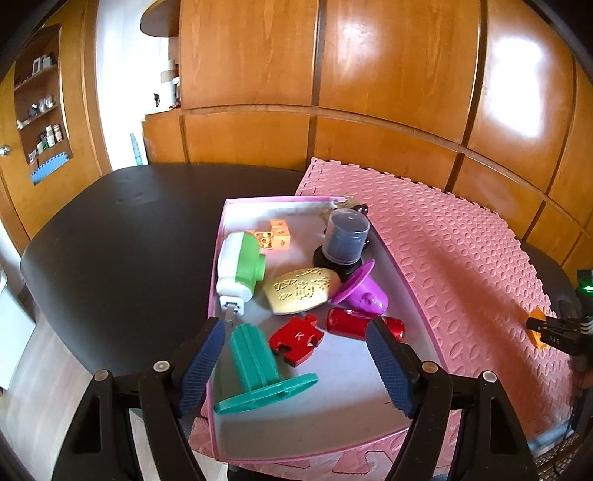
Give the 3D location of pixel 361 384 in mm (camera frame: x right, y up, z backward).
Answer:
(55, -105, -163)

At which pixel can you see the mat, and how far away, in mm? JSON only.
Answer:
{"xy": [463, 252], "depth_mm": 313}

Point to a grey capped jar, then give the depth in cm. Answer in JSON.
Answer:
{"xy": [346, 237], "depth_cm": 21.3}

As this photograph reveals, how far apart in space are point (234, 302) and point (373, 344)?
0.382 ft

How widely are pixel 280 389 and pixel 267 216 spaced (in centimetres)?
23.7

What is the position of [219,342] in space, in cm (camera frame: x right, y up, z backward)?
(-3.7, -4.2, -10.3)

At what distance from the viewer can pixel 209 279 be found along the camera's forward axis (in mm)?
267

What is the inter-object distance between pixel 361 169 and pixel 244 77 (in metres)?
0.37

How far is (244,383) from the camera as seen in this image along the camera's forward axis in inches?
5.31

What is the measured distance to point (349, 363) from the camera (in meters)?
0.18

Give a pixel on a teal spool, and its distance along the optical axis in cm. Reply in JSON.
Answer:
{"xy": [259, 366], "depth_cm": 14.3}

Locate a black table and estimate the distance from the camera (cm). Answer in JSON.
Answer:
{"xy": [122, 237], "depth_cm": 33.3}

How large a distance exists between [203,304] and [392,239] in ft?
0.89

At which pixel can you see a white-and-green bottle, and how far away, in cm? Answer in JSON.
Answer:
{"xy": [241, 266], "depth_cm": 18.7}

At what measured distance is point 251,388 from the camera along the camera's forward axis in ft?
0.43

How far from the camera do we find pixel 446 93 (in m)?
0.33

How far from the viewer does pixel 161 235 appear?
13.14 inches

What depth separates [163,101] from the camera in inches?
21.53

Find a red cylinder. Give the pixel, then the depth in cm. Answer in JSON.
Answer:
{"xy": [348, 322], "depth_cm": 18.3}

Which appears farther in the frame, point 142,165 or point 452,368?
point 142,165

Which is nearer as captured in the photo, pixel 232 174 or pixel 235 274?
pixel 235 274

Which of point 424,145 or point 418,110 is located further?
point 424,145

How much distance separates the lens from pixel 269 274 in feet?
0.80
